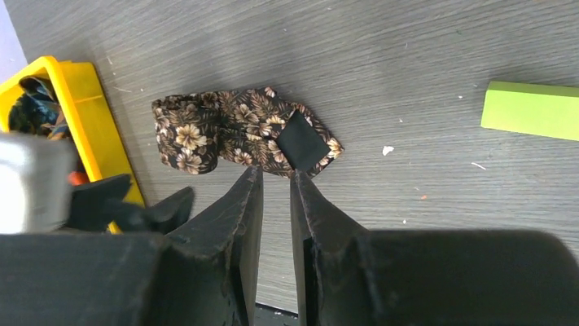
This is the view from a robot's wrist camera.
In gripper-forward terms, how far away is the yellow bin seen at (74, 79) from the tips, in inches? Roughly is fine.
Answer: 10
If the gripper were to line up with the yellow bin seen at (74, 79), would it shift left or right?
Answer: left
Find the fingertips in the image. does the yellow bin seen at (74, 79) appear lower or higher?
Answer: higher
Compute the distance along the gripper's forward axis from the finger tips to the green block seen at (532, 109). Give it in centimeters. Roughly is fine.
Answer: 6
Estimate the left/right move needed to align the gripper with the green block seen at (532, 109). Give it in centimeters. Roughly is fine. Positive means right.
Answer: +14
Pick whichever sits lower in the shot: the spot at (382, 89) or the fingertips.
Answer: the fingertips
